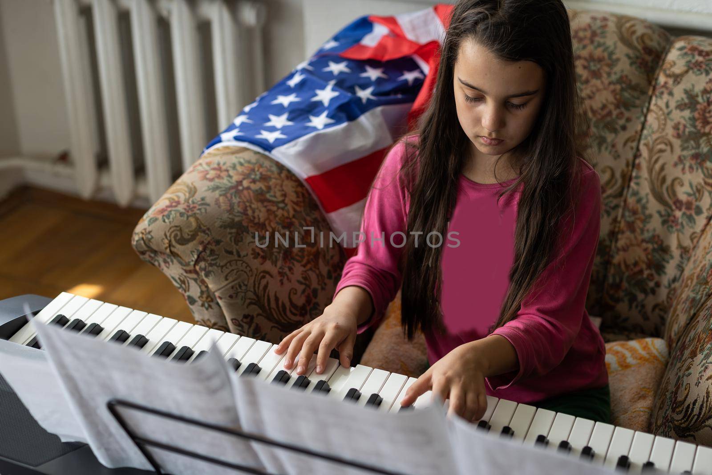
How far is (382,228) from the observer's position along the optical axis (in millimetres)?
1123

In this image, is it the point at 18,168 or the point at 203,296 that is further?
the point at 18,168

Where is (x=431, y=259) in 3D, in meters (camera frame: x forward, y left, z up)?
(1.09, -0.12, -0.03)

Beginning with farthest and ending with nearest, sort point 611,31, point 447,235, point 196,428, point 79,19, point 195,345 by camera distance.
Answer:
point 79,19 → point 611,31 → point 447,235 → point 195,345 → point 196,428

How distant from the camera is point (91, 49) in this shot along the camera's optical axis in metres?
2.22

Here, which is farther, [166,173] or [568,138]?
[166,173]

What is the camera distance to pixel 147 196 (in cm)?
232

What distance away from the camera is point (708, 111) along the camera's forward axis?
4.29ft

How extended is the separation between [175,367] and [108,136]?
169 cm

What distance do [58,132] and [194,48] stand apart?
0.77m

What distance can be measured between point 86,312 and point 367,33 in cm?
94

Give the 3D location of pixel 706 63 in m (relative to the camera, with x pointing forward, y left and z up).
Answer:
(1.33, -0.65, 0.33)

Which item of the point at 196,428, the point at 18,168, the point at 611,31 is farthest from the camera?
the point at 18,168

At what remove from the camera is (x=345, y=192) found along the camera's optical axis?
4.35 feet

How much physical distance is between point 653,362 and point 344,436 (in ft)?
2.58

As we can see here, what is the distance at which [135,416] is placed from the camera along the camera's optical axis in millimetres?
729

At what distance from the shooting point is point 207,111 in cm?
218

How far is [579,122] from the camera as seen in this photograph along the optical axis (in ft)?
3.67

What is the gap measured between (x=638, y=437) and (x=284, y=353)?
1.36 feet

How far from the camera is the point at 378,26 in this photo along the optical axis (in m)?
1.60

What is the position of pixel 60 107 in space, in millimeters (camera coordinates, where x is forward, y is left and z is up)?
(2393, 996, 437)

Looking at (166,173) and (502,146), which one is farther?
(166,173)

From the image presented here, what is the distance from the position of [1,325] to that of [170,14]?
128 centimetres
